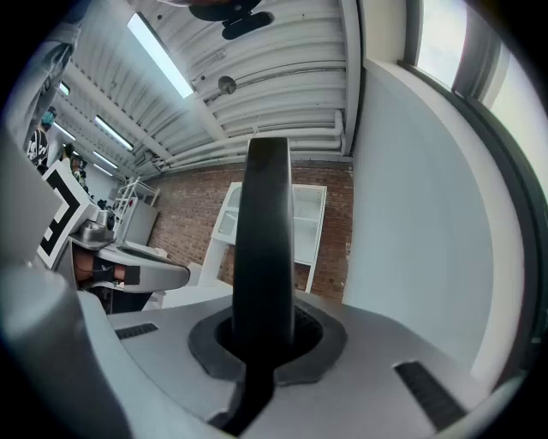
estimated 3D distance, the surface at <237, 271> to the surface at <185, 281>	0.11 m
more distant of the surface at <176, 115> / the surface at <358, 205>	the surface at <176, 115>
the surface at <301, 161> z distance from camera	1.60 m
